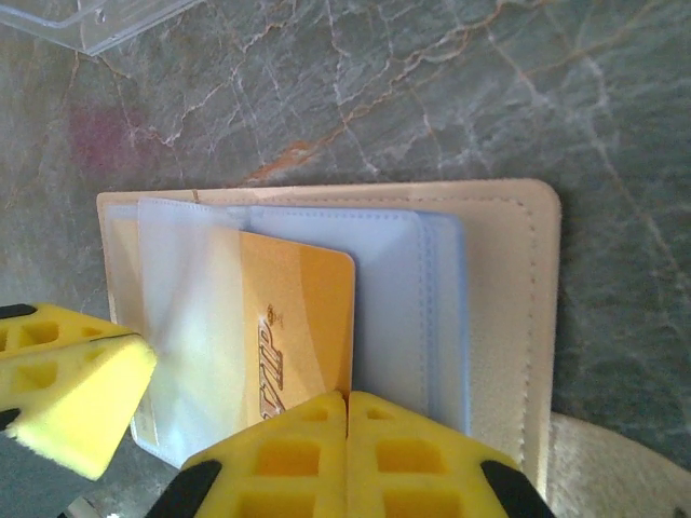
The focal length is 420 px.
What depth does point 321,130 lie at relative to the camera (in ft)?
0.323

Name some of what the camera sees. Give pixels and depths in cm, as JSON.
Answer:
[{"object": "card holder", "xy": [509, 302], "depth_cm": 7.6}, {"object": "gold card", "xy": [297, 313], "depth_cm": 10.2}]

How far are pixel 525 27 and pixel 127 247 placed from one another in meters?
0.146

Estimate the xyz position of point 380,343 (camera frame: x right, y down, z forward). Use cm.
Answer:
(0.7, 1.9, 9.1)

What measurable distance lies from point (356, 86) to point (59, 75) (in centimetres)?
16.4

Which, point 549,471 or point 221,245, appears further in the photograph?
point 221,245

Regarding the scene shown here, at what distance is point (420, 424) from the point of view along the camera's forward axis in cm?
7.5

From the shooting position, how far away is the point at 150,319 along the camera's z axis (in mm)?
151

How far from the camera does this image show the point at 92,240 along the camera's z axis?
189 millimetres

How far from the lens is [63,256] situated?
0.214 m

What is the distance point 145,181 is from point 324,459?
0.126 meters

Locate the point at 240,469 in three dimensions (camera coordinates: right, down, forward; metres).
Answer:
(-0.016, 0.031, 0.061)

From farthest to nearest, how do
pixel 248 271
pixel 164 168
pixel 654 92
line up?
pixel 164 168, pixel 248 271, pixel 654 92

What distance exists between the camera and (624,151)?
63 millimetres

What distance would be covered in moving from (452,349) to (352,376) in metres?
0.026

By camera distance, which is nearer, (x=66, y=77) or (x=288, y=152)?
(x=288, y=152)

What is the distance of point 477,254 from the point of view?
3.13 inches

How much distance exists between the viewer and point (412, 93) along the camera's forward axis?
83mm
